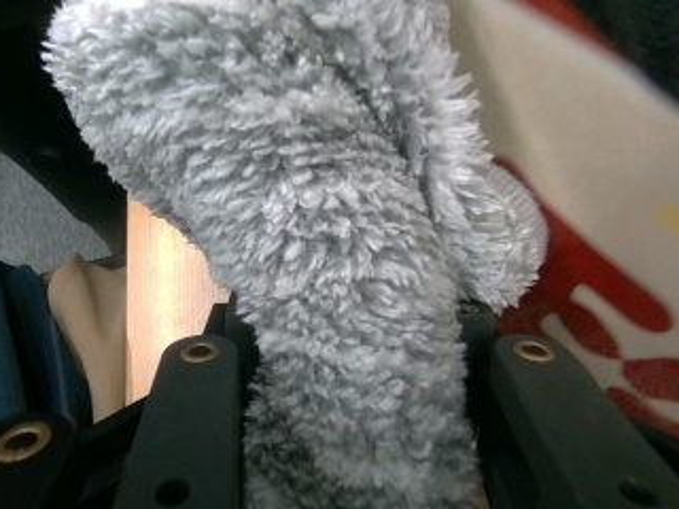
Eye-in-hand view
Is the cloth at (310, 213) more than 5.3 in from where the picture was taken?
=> No.
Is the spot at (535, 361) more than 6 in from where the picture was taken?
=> No.
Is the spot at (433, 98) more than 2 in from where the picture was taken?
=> Yes.
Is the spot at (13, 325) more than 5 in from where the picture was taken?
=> Yes.
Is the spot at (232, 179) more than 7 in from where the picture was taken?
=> No.
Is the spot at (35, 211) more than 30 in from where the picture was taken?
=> Yes.
